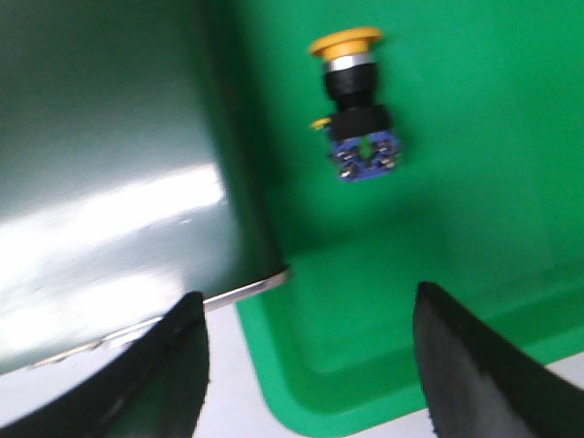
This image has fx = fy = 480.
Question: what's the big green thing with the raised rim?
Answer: a green tray

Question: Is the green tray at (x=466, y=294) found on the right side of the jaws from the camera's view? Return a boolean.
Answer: true

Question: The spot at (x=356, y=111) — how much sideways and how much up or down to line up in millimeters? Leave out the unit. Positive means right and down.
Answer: [+21, -24]

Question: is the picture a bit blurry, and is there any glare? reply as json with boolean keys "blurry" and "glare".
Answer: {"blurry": true, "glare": true}

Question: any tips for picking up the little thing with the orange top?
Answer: grip it gently around its narrow middle and lift it straight up.

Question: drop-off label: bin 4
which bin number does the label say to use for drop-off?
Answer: the label says to use bin 4.

